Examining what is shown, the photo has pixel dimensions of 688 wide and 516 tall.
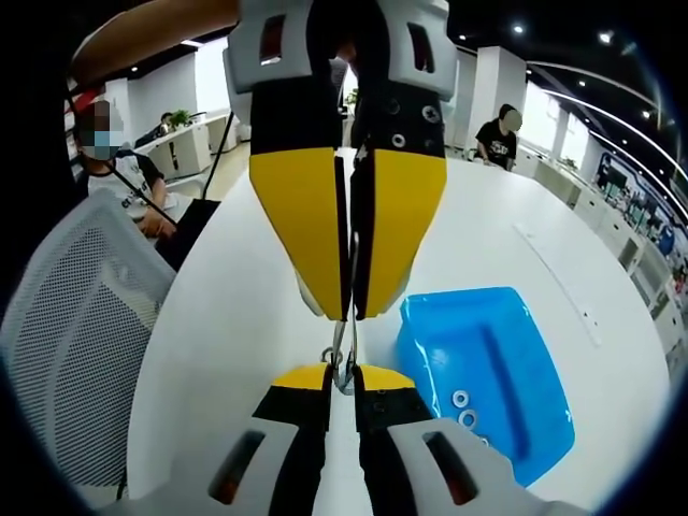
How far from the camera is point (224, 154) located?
131.67 inches

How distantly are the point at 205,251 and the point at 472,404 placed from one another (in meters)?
0.35

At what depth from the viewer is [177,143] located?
2.28m

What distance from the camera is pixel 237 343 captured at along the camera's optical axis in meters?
0.18

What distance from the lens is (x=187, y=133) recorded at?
7.275 ft

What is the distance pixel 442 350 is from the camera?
18.2cm

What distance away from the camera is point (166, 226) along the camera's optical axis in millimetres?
593

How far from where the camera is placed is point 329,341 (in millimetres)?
192

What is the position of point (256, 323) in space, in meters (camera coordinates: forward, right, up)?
(0.200, -0.085, -0.057)

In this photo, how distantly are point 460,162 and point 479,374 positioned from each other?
29.00 inches

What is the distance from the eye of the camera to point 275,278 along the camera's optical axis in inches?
9.57

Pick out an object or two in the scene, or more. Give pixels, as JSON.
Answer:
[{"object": "thin metal tweezers", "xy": [338, 338]}]

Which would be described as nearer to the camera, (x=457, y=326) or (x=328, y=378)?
(x=328, y=378)

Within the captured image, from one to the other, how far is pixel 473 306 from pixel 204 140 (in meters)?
3.79

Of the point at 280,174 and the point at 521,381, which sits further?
the point at 521,381

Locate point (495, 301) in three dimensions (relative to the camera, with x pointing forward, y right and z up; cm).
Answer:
(17.8, 14.0, -3.6)

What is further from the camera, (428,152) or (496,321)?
(496,321)

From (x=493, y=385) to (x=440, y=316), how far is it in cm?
8.8
